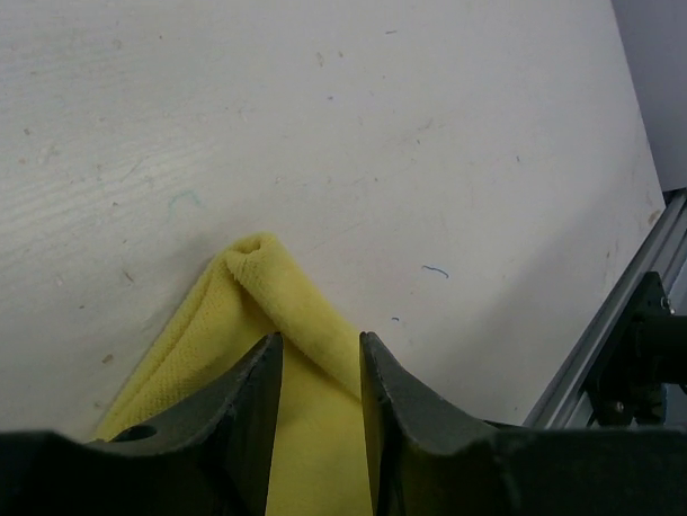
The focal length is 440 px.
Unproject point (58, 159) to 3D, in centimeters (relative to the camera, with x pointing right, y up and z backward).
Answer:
(-9.7, 3.4, -14.9)

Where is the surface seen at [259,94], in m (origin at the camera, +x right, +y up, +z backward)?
(-0.038, 0.075, -0.201)

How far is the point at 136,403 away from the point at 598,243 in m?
0.414

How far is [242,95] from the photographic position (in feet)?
0.642

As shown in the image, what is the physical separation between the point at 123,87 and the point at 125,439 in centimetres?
14.3

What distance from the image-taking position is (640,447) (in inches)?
1.28

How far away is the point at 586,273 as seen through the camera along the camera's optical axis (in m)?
0.391

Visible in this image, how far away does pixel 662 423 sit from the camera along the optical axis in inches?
16.62

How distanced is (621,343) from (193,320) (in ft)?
1.264

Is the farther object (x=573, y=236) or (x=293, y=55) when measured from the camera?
(x=573, y=236)

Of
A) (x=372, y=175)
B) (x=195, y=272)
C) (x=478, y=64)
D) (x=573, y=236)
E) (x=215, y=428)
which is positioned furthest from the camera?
(x=573, y=236)

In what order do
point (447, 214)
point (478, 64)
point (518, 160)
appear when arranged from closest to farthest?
point (447, 214) → point (478, 64) → point (518, 160)

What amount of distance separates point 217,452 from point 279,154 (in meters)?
0.158

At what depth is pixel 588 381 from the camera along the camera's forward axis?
0.359 meters

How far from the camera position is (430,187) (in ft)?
0.880

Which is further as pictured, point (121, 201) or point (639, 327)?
point (639, 327)

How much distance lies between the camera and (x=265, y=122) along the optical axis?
7.92 inches

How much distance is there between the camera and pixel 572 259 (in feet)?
1.233

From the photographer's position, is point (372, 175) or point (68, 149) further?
point (372, 175)

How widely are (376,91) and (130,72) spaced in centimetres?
13.0

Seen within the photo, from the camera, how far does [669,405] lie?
0.462 m

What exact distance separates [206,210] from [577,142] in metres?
0.365

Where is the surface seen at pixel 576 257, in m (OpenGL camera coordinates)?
(0.204, 0.000, -0.381)
